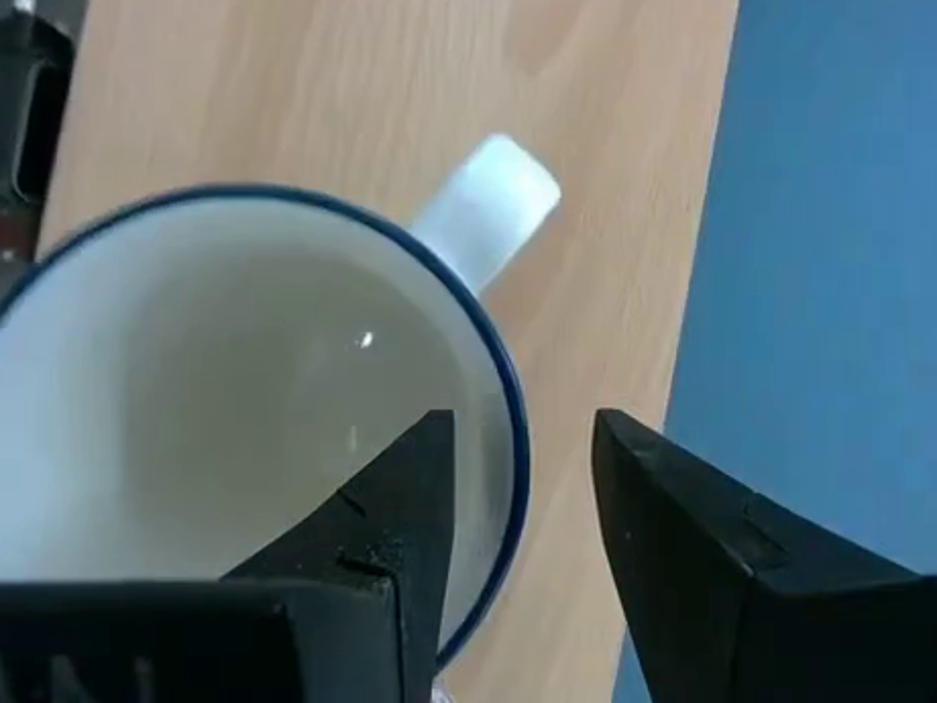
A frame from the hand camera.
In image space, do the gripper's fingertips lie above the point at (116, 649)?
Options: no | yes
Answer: yes
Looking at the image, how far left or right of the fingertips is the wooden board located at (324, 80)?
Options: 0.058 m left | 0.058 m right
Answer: 0.058 m left
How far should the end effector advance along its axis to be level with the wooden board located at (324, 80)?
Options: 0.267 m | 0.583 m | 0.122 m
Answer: 0.122 m
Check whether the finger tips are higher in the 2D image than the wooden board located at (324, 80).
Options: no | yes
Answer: no
